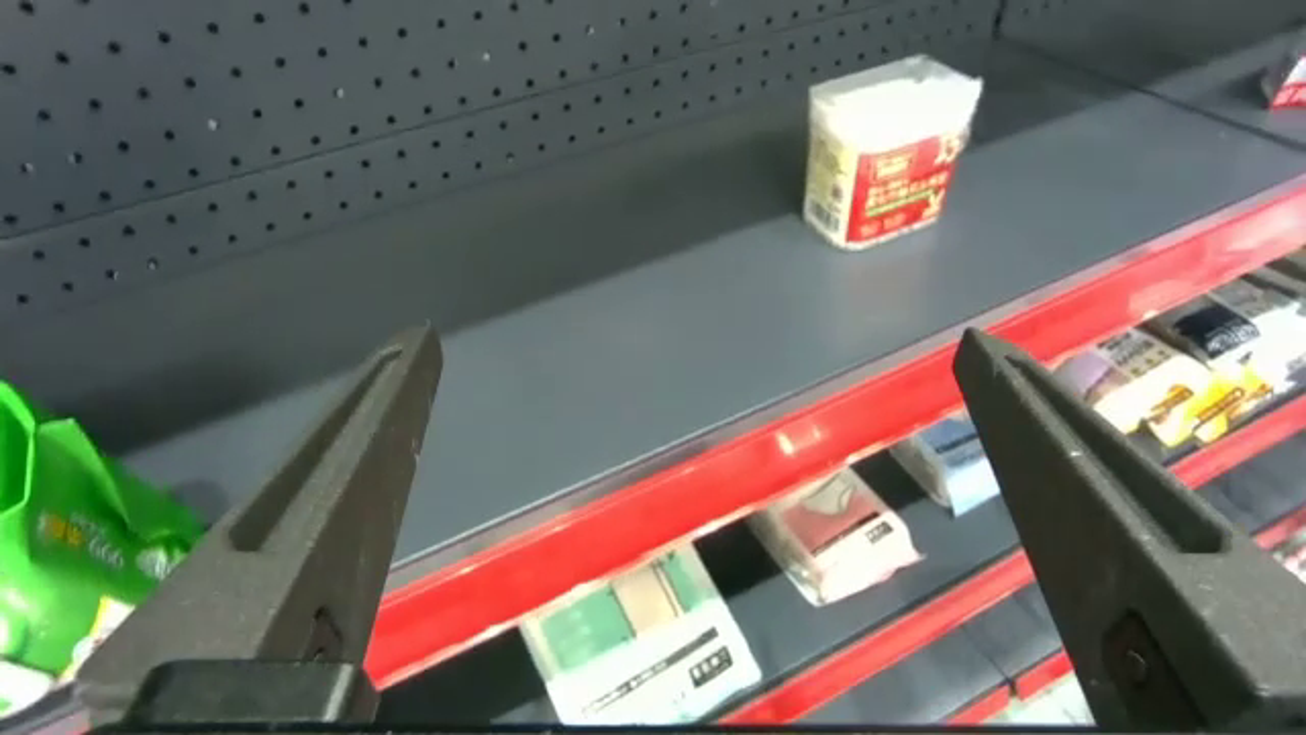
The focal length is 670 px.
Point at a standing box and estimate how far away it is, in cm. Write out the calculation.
Location: (890, 152)
Edge pixels: (888, 239), (897, 62)
Span in the image = sqrt((897 - 888)^2 + (239 - 62)^2) = 177 px
Physical span ≈ 9.4 cm
Distance = focal length * physical span / span in the image = 670 * 9.4 / 177 = 35.6 cm
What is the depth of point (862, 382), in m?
0.336
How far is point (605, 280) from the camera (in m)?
0.403
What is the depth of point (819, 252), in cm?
39.4
